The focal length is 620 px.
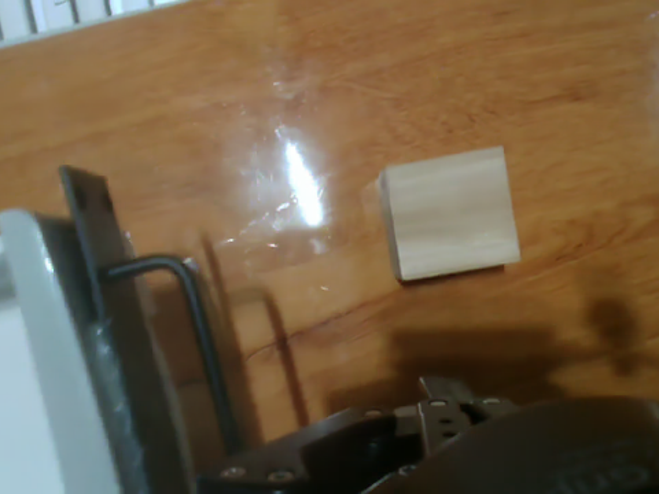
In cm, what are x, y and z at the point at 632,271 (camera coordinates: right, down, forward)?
(18.0, 1.4, 36.8)

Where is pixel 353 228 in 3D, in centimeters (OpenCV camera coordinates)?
(1.4, -1.1, 36.8)

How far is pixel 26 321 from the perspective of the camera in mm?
181

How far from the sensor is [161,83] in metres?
0.369

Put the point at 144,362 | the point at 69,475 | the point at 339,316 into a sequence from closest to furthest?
the point at 69,475
the point at 144,362
the point at 339,316

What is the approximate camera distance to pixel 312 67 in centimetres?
36.9

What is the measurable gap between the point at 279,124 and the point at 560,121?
0.167m

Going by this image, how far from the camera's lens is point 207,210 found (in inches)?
14.49

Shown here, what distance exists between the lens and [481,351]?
36.7 cm

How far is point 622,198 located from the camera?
368 millimetres

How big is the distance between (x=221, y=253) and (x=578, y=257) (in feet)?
0.695

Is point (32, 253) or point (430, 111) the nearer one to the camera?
point (32, 253)

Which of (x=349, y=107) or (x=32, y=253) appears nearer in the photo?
(x=32, y=253)

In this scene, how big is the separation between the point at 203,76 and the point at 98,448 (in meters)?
0.247

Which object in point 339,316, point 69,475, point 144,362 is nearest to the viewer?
point 69,475

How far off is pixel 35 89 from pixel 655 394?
0.409 m

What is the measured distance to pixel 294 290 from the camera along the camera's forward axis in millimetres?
367

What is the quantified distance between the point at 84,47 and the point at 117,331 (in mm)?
237

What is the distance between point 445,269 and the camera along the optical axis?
310 millimetres

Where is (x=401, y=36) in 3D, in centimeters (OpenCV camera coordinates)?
(4.3, -12.5, 36.9)

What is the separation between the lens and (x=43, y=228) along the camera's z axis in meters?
0.184

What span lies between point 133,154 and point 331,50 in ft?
0.433
